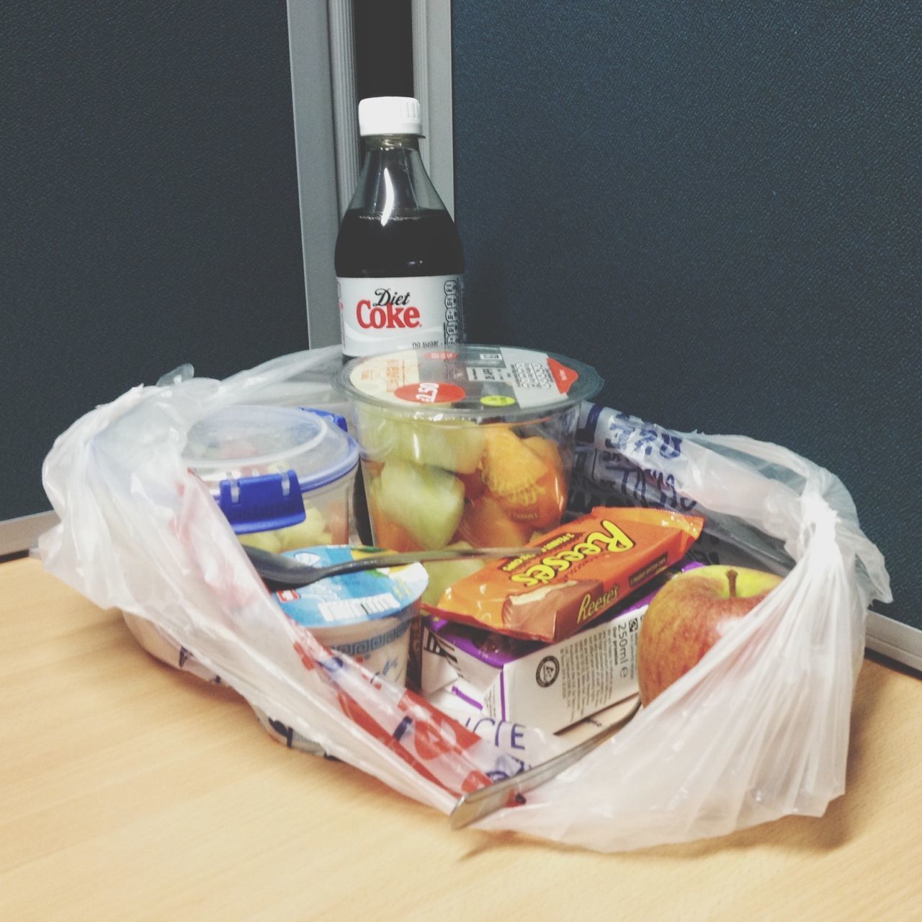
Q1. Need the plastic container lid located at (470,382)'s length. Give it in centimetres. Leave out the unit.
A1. 12.8

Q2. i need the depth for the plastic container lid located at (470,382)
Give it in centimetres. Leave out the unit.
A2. 63.6

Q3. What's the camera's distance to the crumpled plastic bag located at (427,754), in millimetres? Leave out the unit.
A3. 498

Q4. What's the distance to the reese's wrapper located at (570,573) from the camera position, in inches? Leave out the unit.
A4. 22.3

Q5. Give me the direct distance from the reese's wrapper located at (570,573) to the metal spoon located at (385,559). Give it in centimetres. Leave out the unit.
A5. 8.0

